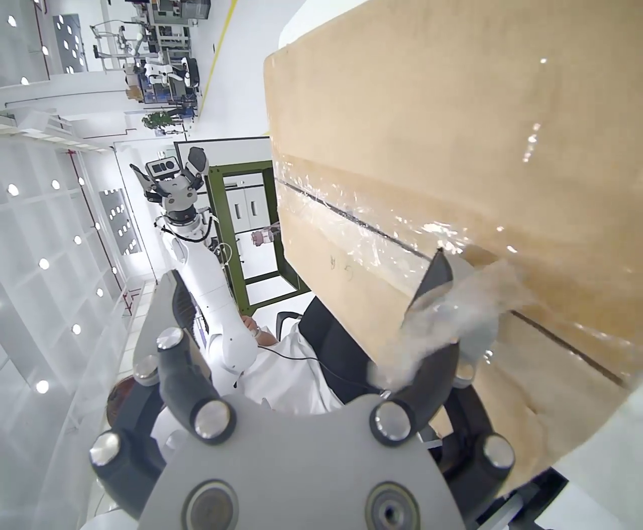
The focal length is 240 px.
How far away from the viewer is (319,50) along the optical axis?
151 mm

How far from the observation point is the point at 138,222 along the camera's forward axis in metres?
6.12

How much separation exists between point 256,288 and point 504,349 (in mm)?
1281

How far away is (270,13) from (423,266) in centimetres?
240.1

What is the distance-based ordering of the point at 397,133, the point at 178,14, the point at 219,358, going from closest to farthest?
the point at 397,133, the point at 219,358, the point at 178,14

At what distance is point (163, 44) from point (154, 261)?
4.89 metres

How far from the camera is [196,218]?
1.729 ft

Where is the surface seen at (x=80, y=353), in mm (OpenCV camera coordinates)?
(-4543, 1983, 4461)

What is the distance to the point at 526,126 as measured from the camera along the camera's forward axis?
69 mm

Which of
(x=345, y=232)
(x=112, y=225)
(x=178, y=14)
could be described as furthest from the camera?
(x=112, y=225)

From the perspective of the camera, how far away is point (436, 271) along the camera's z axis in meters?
0.09

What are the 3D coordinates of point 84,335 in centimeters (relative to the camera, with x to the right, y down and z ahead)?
(-466.1, 168.3, 468.6)

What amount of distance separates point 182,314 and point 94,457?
0.05m

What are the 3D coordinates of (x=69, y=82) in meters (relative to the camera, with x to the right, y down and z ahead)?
(-4.868, -3.452, 4.360)

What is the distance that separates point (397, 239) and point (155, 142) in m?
7.72

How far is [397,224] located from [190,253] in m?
0.51

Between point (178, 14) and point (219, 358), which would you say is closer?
point (219, 358)

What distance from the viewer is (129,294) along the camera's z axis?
6.14m

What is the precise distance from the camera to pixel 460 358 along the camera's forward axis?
7.3 cm

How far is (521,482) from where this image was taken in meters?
0.10

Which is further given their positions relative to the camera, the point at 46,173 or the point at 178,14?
the point at 46,173

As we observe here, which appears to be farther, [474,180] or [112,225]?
[112,225]

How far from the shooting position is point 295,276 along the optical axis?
123.9cm
